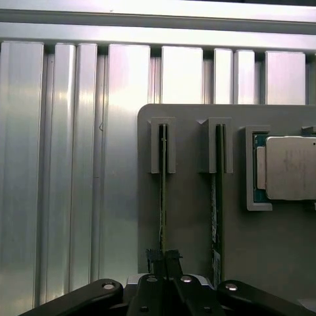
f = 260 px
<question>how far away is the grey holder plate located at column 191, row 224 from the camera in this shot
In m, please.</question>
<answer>0.181 m</answer>
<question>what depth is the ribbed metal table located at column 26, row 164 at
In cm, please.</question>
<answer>18.5 cm</answer>
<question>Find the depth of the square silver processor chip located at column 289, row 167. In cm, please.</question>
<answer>17.5 cm</answer>
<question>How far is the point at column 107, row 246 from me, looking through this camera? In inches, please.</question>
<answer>7.3 in</answer>
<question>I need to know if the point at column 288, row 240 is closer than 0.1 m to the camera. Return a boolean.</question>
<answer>false</answer>
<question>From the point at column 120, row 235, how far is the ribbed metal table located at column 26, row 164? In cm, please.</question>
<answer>8.6 cm</answer>
